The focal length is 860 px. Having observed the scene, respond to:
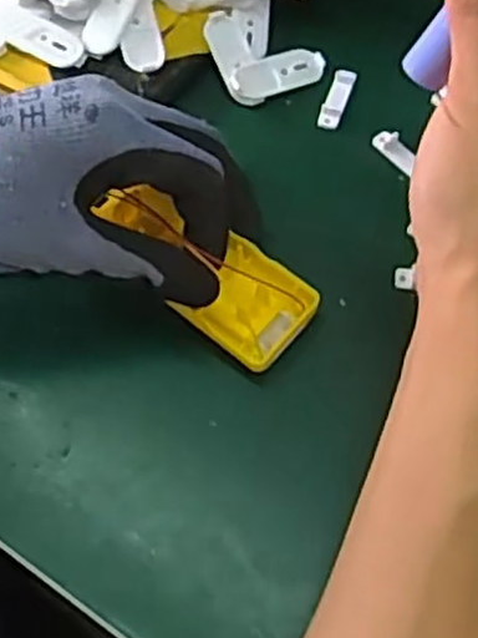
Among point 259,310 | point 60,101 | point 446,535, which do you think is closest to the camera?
point 446,535

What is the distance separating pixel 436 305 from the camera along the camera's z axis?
0.905ft

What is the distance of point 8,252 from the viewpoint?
0.310 m

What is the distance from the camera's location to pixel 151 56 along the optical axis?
1.339ft

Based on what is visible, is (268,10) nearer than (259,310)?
No

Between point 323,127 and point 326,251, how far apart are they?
0.221 feet

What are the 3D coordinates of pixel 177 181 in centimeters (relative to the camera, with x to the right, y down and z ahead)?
(-2.3, -5.1, 31.8)

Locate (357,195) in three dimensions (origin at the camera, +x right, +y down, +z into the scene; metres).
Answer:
(0.055, -0.057, 0.392)

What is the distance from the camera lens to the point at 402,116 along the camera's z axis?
39.8cm

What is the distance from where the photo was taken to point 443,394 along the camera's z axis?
0.269m

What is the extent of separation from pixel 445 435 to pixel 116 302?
16.2 centimetres

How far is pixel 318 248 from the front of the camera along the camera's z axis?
0.381 m

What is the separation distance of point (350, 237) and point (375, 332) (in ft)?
0.161

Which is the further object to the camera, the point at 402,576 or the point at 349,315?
the point at 349,315

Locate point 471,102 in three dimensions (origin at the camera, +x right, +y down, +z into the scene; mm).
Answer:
(74, -69, 268)

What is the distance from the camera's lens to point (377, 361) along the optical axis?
13.84 inches

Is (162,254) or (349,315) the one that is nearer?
(162,254)

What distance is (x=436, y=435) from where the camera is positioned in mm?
266

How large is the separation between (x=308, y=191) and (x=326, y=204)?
1.2 centimetres

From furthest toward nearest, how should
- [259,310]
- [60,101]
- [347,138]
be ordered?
[347,138] > [259,310] > [60,101]

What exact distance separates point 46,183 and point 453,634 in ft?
0.645

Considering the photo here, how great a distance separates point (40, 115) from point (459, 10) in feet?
0.485

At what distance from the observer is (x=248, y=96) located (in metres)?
0.410
